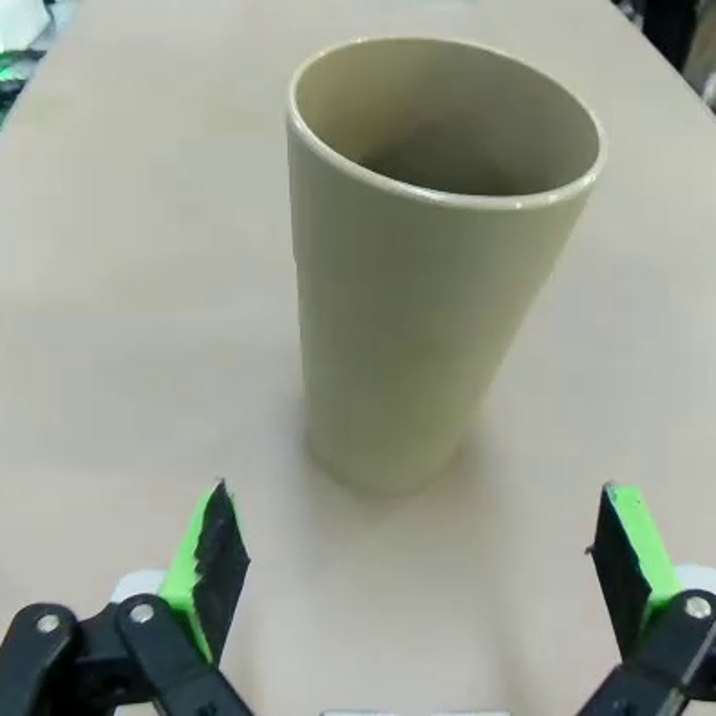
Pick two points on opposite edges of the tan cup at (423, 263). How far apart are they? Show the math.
Real span ≈ 7.4 cm
Endpoints: (296, 270), (557, 257)
Span in pixels = √((557 - 296)² + (270 - 257)²) = 261 px
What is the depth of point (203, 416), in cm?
26.9
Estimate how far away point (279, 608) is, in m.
0.219
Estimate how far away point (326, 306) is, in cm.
18.4
